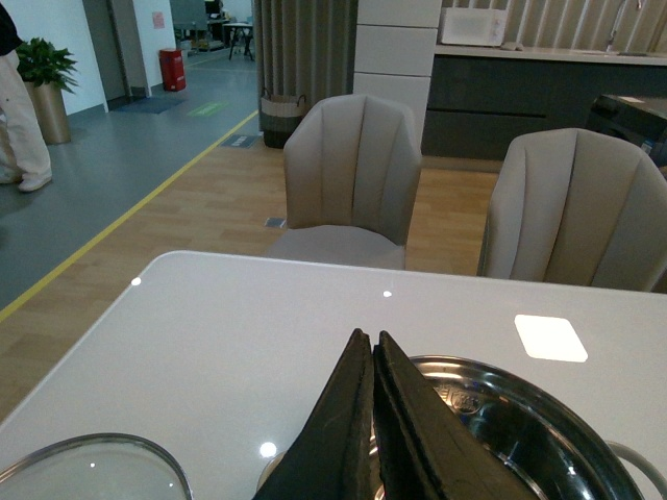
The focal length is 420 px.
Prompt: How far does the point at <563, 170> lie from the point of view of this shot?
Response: around 110 cm

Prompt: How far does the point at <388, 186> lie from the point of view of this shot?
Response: around 144 cm

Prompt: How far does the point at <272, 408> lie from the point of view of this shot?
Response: around 51 cm

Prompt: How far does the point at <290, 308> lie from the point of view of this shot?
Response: around 69 cm

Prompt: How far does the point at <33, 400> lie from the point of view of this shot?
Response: around 51 cm

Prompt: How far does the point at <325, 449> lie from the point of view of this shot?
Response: around 6 cm

